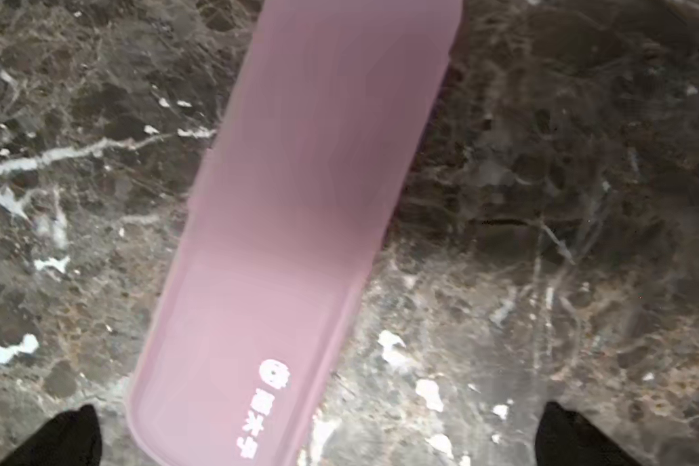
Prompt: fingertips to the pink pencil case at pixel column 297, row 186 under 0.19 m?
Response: Yes

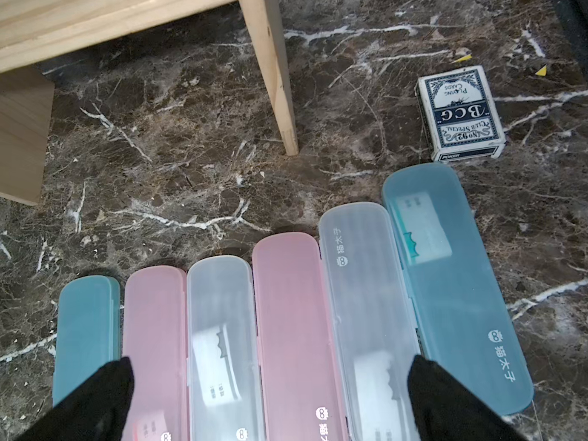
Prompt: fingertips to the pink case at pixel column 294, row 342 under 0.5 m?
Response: Yes

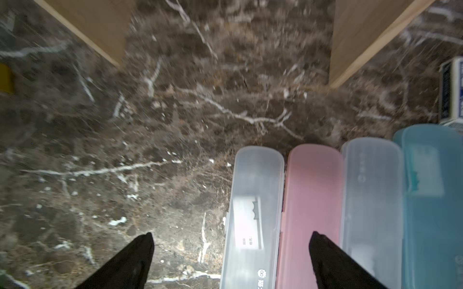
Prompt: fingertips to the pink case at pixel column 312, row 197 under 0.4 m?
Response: Yes

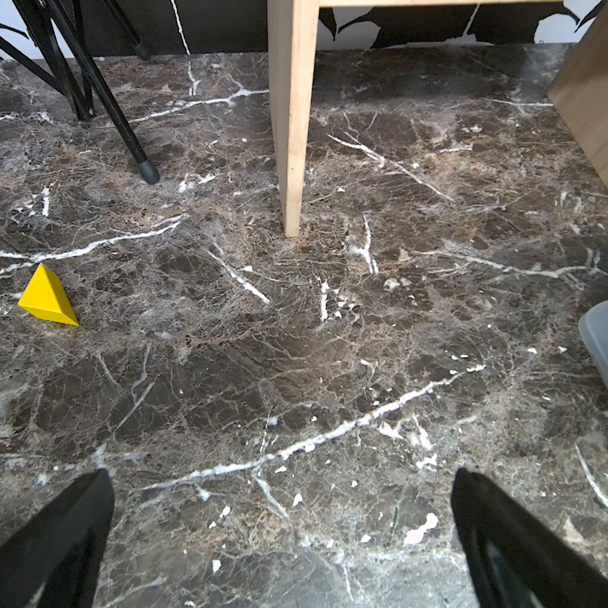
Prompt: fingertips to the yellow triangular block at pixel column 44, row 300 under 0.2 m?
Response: No

